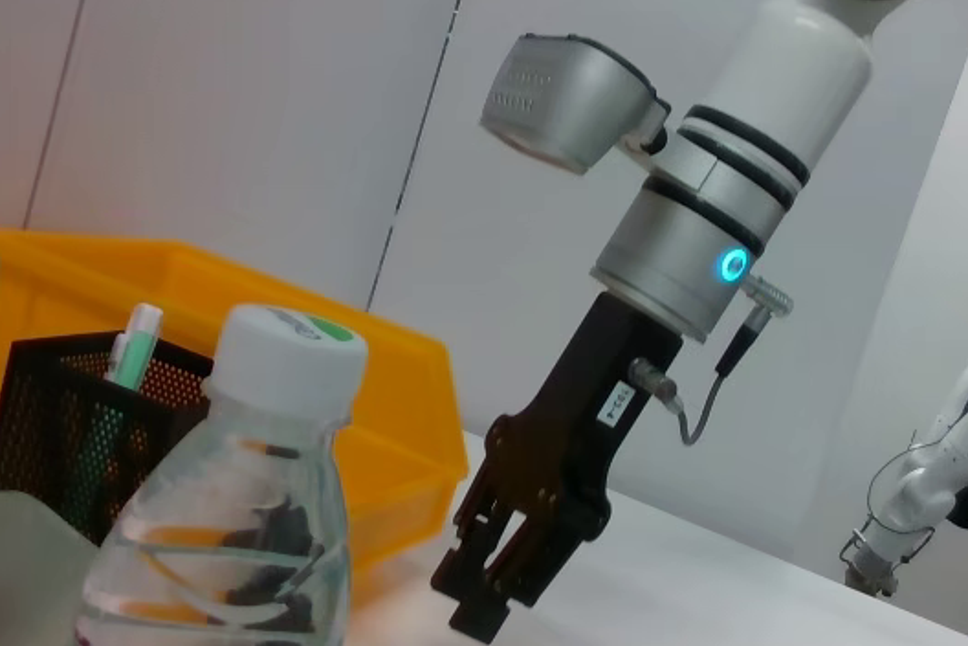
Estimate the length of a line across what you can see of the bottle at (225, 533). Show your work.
Actual size ≈ 4.9 cm
Edge pixels: (122, 514), (347, 557)
Size in pixels = √((347 - 122)² + (557 - 514)²) = 229 px
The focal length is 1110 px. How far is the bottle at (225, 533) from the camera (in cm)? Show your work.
Depth = focal length × actual size / size in pixels = 1110 × 4.9 / 229 = 23.8 cm
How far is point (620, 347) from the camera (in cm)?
49.2
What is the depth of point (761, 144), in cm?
49.3
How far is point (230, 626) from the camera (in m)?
0.231
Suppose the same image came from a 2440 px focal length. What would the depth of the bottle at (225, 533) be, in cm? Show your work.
Depth = focal length × actual size / size in pixels = 2440 × 4.9 / 229 = 52.2 cm
